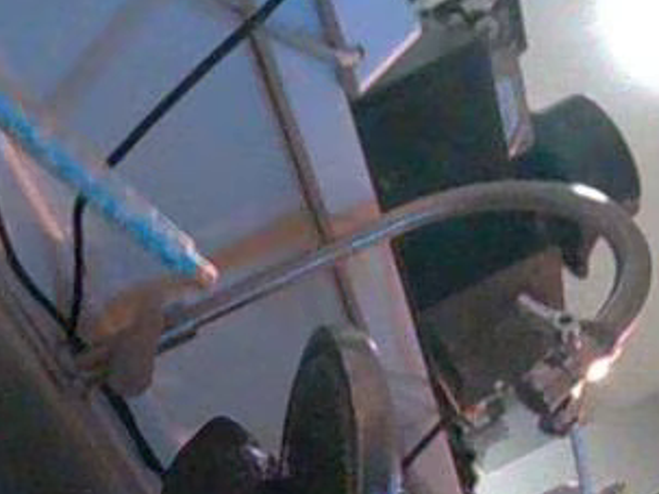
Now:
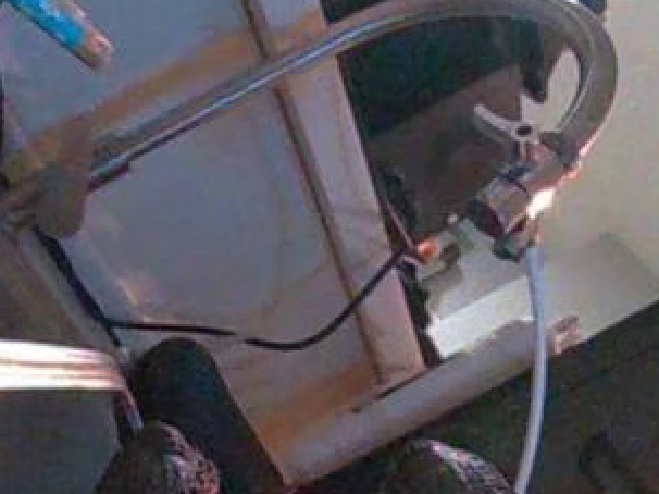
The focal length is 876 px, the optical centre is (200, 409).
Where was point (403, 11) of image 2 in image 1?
[451, 204]
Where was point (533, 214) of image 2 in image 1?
[577, 392]
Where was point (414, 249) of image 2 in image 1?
[461, 414]
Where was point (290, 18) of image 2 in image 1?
[346, 205]
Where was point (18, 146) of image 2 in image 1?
[94, 312]
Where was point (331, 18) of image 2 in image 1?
[384, 206]
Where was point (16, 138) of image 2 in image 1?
[92, 304]
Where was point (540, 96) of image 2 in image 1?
[581, 272]
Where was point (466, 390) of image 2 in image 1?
out of view
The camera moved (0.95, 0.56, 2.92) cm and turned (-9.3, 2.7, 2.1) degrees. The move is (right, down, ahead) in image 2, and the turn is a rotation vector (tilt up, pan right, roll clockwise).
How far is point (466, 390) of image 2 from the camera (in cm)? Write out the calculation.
Same point in image 1: out of view, so can't triangulate
Estimated depth ≈ 68.1 cm
